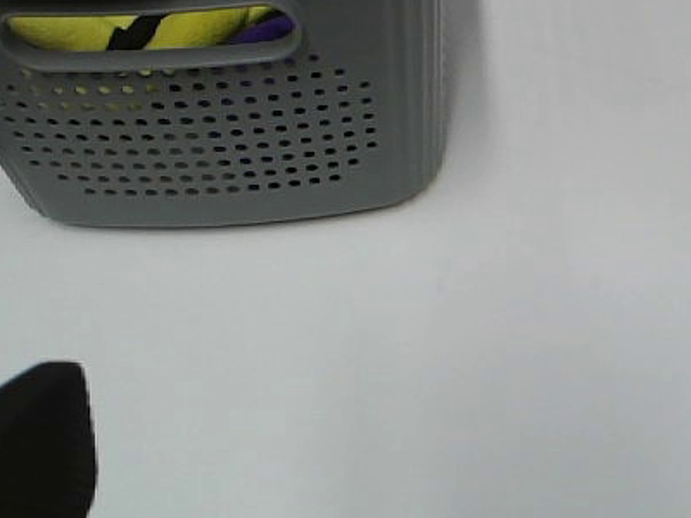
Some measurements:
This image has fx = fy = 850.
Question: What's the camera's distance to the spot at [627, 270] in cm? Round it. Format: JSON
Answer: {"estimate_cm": 40}

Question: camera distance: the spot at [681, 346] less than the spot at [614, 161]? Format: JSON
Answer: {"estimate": true}

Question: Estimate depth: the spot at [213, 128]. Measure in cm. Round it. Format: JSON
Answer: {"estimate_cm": 38}

